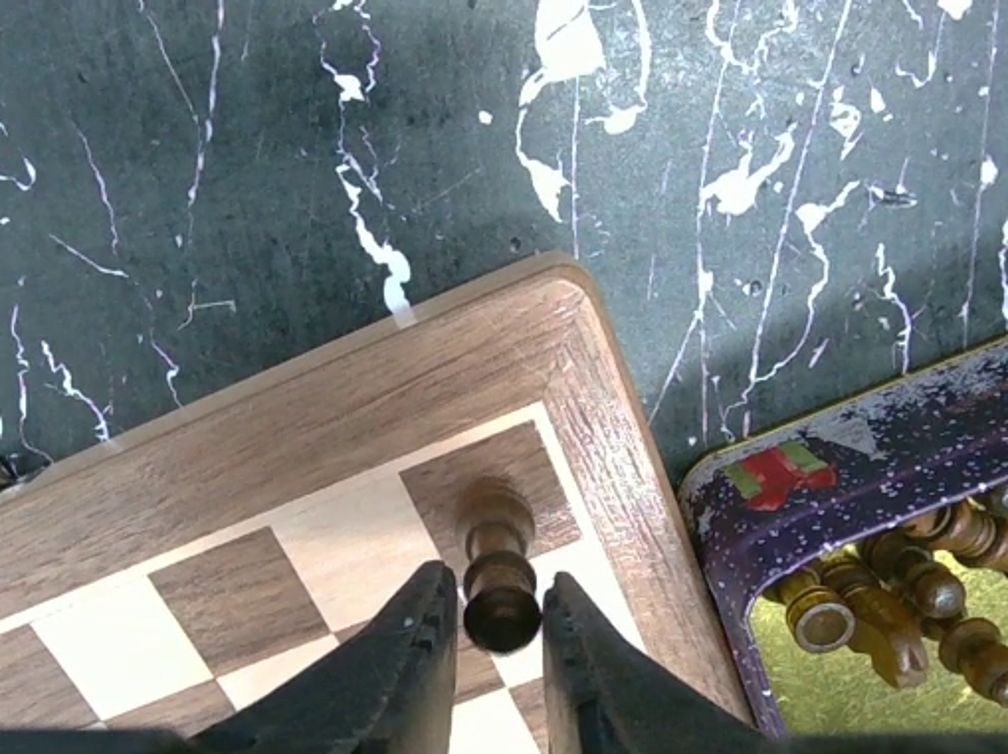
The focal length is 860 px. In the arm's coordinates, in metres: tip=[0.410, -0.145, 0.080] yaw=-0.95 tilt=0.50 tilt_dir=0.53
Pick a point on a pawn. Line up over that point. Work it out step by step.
Pawn: at (492, 515)
Where the gripper would land: (495, 584)
Error right in the image ~ 0.000 m
Error up in the image ~ 0.000 m
Image right, in the arm's axes = (cos(yaw), sin(yaw)) = (cos(-0.95), sin(-0.95)) = (0.582, -0.813)
Image up, in the arm's axes = (-sin(yaw), cos(yaw)) = (0.813, 0.582)
Move = error right * image right + error up * image up = 0.000 * (0.582, -0.813) + 0.000 * (0.813, 0.582) = (0.000, 0.000) m
Target = tip + move = (0.410, -0.145) + (0.000, 0.000) = (0.410, -0.145) m
Length of the move = sqrt(0.000**2 + 0.000**2) = 0.000 m
Lined up before the move (within 0.02 m)? 0.000 < 0.02, so yes
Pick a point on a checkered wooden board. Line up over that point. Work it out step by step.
Checkered wooden board: at (165, 644)
Where the gripper would land: (495, 584)
Error right in the image ~ -0.074 m
Error up in the image ~ -0.034 m
Image right, in the arm's axes = (cos(yaw), sin(yaw)) = (cos(-0.95), sin(-0.95)) = (0.582, -0.813)
Image up, in the arm's axes = (-sin(yaw), cos(yaw)) = (0.813, 0.582)
Move = error right * image right + error up * image up = -0.074 * (0.582, -0.813) + (-0.034) * (0.813, 0.582) = (-0.071, 0.040) m
Target = tip + move = (0.410, -0.145) + (-0.071, 0.040) = (0.339, -0.105) m
Length of the move = sqrt((-0.071)**2 + 0.040**2) = 0.081 m
Lined up before the move (within 0.02 m)? 0.081 >= 0.02, so no
